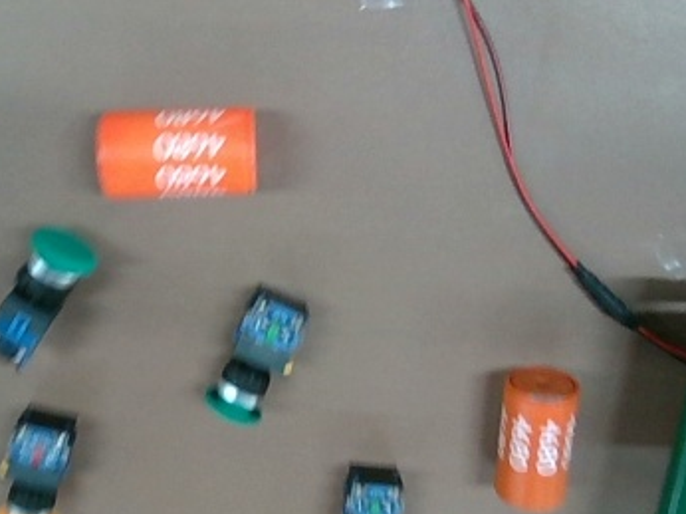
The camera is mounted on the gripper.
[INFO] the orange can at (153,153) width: 1.8 in.
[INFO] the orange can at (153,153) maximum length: 3.2 in.
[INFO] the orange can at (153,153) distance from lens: 15.6 in.
